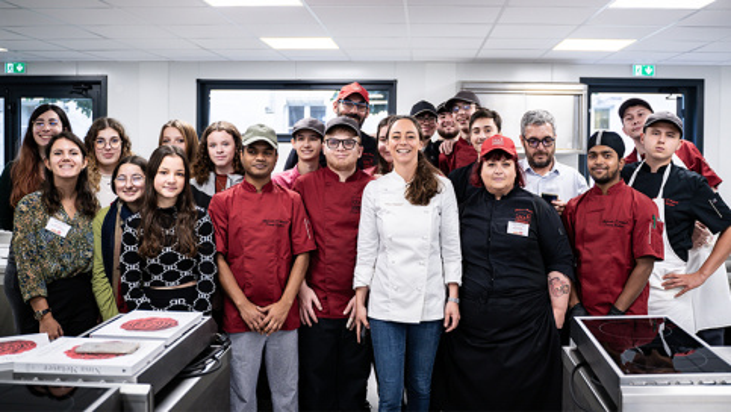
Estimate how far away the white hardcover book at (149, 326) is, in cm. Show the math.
Opposite edges: (89, 336), (207, 316)
True size ≈ 31.7 cm
Size in the image = √((207 - 89)² + (336 - 316)²) = 120 px
Focal length ≈ 480 px
Distance from the camera = focal length · true size / size in the image = 480 · 31.7 / 120 = 126.8 cm
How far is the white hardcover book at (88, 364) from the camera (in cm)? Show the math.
Opposite edges: (19, 357), (152, 361)
True size ≈ 28.6 cm
Size in the image = √((152 - 19)² + (361 - 357)²) = 133 px
Distance from the camera = focal length · true size / size in the image = 480 · 28.6 / 133 = 103.2 cm
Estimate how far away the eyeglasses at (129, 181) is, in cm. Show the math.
Opposite edges: (112, 181), (145, 179)
True size ≈ 14.2 cm
Size in the image = √((145 - 112)² + (181 - 179)²) = 33 px
Distance from the camera = focal length · true size / size in the image = 480 · 14.2 / 33 = 206.5 cm
